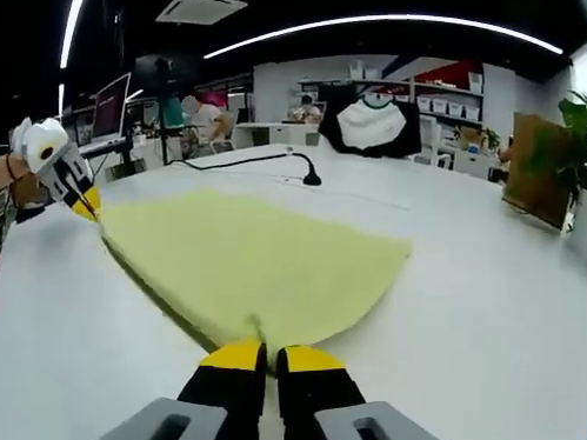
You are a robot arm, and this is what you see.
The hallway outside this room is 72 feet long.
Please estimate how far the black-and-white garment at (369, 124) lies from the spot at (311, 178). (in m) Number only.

0.688

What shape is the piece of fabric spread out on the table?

Roughly rectangular

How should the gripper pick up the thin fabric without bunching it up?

Pinch it gently by an edge or corner

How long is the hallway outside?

72 feet

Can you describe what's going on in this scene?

Two grippers with yellow tips are at a large white table, holding or reaching the edges of a flat, pale yellow-green cloth. Behind it are a black cable and a black-and-white garment. The background looks like a busy workspace with people, a monitor, shelves and curved strip lights.

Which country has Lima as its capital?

Peru

